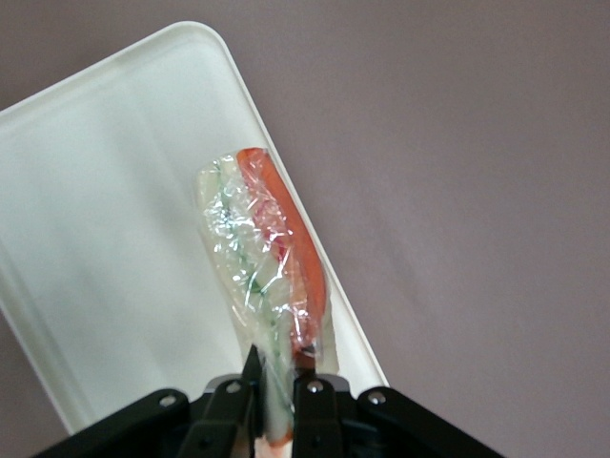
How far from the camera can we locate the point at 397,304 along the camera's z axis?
1.042 ft

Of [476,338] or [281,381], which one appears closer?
[281,381]

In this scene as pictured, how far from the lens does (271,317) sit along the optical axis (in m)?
0.15

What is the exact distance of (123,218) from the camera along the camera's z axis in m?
0.31

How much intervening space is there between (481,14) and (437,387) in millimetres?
319

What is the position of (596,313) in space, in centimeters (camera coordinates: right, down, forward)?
(25.0, 7.3, 31.7)

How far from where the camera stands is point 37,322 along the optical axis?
0.32 metres

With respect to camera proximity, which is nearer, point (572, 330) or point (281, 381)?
point (281, 381)

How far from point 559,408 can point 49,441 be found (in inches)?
18.04

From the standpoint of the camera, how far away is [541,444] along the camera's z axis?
1.069 feet

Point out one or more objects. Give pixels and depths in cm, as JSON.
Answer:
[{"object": "tray", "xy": [106, 200], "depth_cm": 31.2}, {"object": "sandwich", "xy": [265, 259], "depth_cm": 15.7}]

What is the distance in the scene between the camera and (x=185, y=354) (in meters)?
0.32

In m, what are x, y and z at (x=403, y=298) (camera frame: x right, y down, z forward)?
(0.082, 0.059, 0.317)

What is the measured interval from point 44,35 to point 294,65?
20.9 cm

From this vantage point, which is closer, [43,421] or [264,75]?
[264,75]

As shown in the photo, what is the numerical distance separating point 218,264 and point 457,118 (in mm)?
242

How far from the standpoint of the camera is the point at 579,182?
30.9cm

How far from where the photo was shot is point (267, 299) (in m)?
0.15
